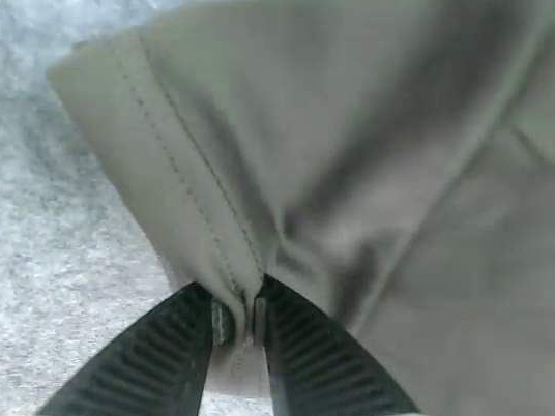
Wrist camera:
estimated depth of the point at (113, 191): 12.7 cm.
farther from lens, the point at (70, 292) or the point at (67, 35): The point at (70, 292).
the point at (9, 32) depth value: 10.3 cm.
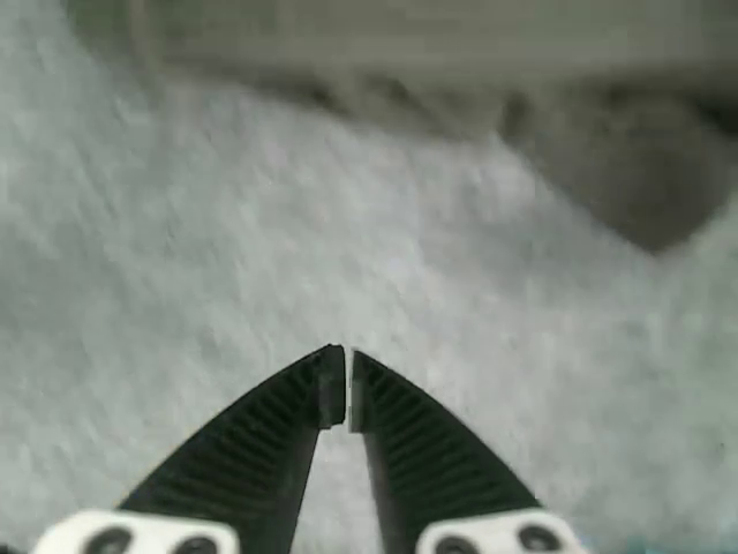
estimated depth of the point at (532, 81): 14.1 cm.
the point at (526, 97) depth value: 14.3 cm.
